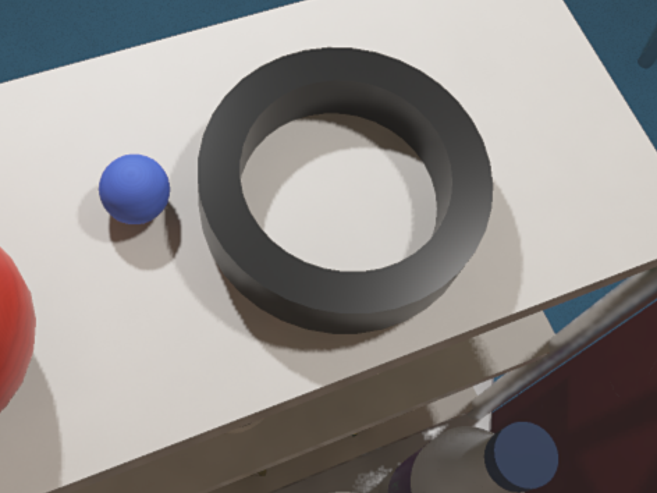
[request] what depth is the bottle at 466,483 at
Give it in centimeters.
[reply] ~44.5 cm
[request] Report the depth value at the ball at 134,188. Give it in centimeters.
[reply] ~29.1 cm
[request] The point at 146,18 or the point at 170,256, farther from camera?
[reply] the point at 146,18
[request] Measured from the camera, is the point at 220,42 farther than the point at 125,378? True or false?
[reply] true
